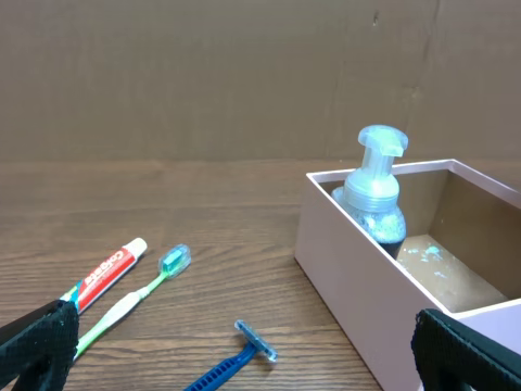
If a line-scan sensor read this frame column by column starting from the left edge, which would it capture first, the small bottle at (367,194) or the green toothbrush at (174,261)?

The green toothbrush.

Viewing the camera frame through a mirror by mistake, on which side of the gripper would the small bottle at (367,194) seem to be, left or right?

Left.

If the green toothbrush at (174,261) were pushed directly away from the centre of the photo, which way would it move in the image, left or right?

Left.

